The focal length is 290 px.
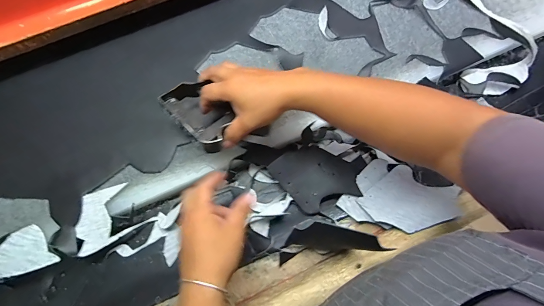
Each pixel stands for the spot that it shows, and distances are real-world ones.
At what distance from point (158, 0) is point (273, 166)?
31.8 centimetres

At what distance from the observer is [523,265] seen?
0.203 metres

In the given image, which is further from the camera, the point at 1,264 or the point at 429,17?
the point at 429,17

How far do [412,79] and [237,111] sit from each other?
309 mm

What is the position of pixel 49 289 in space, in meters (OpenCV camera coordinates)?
(-0.327, 0.200, 0.431)

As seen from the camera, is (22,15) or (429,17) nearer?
(22,15)

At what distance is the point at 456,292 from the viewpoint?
200 mm

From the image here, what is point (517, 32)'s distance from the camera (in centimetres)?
50.8

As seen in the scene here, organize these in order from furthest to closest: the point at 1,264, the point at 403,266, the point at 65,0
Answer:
the point at 65,0
the point at 1,264
the point at 403,266

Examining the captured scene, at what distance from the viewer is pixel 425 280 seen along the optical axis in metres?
0.223

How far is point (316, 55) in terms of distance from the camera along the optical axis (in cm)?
49.8

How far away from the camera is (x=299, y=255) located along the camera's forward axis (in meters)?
0.437

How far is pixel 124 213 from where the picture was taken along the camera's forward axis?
0.430m

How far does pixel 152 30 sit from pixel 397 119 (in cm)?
42.7

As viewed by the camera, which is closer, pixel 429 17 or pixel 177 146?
pixel 177 146

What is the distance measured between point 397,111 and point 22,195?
527 mm

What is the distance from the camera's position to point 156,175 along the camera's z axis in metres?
0.445

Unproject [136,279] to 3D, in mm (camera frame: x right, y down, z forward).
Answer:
(-198, 184, 428)

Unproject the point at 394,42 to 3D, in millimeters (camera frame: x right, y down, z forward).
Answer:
(213, -192, 508)

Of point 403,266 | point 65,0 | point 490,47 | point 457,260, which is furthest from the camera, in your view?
point 490,47

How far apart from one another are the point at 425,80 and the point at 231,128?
1.114ft

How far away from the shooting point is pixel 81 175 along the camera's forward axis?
43.8 cm

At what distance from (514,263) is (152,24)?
22.41 inches
